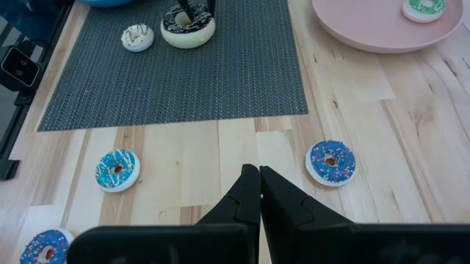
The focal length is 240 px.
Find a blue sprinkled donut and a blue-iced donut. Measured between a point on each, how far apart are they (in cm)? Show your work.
Blue sprinkled donut: pixel (48, 246), depth ≈ 23.1 cm
Blue-iced donut: pixel (330, 160), depth ≈ 24.4 cm
Offset in the image plane ≈ 29.4 cm
Depth offset = 24.4 - 23.1 = 1.3 cm
Distance = √(offset in the image plane² + depth offset²) = √(29.4² + 1.3²) = 29.4 cm
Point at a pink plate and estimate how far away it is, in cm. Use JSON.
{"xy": [368, 23], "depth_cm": 34.2}
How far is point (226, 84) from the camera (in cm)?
32.2
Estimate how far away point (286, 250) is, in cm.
6.7
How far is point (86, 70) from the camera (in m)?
0.362
